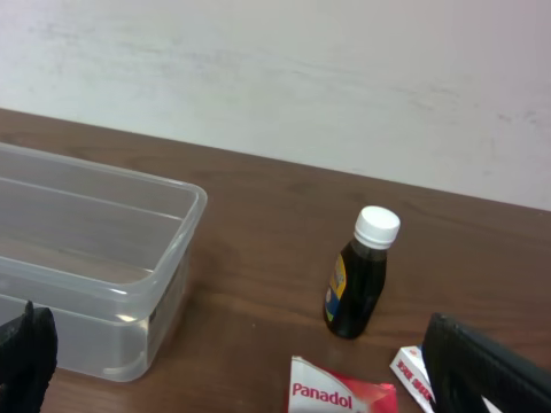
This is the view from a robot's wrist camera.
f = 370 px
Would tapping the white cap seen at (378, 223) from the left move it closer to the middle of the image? No.
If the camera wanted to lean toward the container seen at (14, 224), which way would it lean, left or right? Left.
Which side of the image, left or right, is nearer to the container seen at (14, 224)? Left.
